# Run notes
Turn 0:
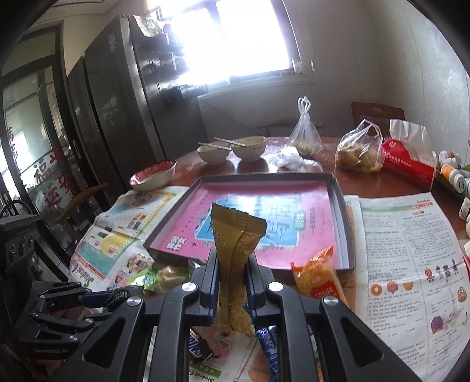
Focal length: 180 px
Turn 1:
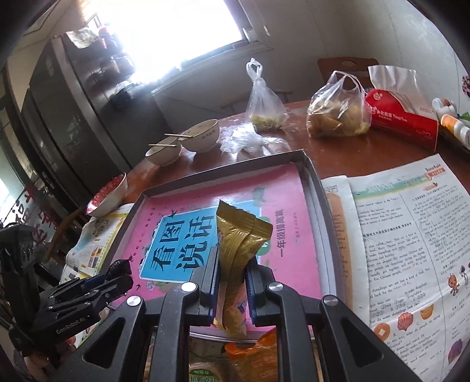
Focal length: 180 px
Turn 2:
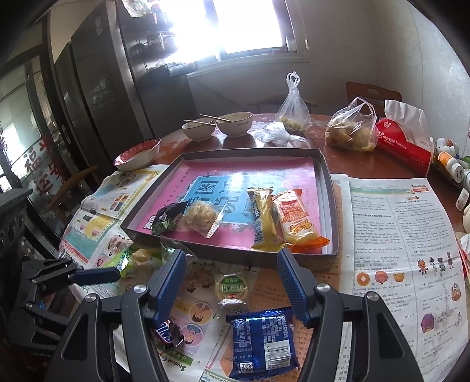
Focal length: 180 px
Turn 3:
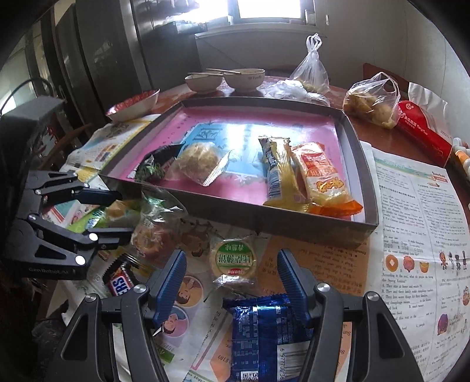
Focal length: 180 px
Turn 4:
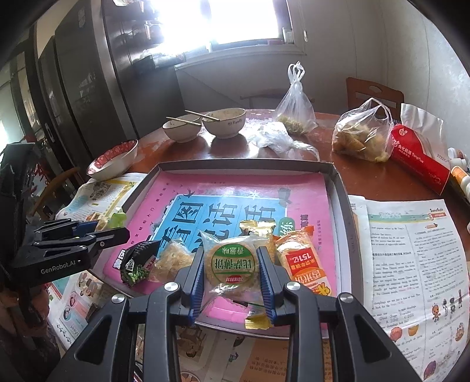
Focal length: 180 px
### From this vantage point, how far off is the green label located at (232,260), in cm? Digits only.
10.2

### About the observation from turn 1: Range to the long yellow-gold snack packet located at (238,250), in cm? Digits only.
9.7

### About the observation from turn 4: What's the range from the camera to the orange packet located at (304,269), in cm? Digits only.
14.2

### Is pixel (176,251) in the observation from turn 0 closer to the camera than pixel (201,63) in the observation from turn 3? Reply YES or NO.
YES.

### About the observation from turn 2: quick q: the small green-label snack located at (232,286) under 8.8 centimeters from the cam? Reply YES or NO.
NO.

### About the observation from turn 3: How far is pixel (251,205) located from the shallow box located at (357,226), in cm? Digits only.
8.1

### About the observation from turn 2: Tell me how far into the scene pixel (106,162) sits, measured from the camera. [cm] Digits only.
112.1

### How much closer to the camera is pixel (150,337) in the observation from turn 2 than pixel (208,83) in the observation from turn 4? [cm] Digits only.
101.8

